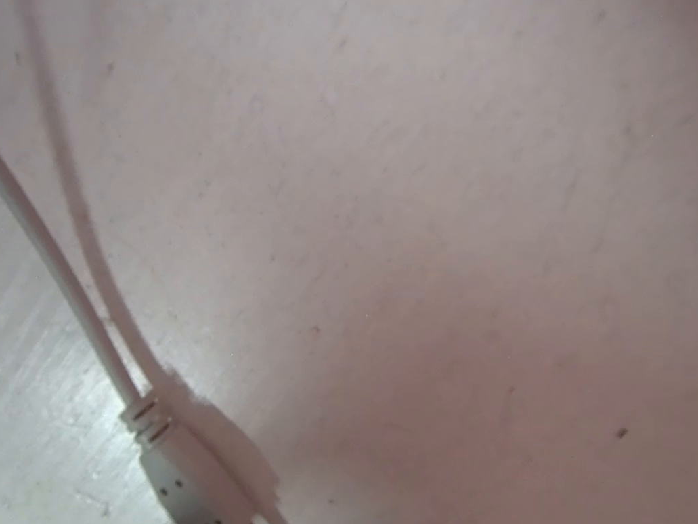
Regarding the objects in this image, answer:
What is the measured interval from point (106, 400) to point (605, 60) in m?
0.111

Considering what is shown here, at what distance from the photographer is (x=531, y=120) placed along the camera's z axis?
0.086 metres

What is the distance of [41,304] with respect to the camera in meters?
0.089

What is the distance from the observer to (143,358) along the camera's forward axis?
90mm

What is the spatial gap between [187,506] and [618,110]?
0.108 meters

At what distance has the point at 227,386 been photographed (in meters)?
0.091

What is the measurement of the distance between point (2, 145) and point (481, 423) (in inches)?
4.34

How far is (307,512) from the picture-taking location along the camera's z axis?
0.306 feet

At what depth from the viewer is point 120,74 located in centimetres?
8.5

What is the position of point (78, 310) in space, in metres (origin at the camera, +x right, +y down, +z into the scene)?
(-0.059, 0.010, 0.090)

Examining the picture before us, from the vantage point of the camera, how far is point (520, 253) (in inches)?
3.47

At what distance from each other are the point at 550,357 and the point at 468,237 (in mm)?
26

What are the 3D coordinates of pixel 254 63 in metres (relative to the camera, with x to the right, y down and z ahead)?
(-0.018, -0.034, 0.085)

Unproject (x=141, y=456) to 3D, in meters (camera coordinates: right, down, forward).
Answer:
(-0.047, 0.041, 0.092)

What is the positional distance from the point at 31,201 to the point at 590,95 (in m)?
0.106

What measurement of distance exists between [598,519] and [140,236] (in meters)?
0.104

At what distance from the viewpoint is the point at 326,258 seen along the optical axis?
3.48 inches

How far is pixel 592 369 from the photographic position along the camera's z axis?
9.0 centimetres
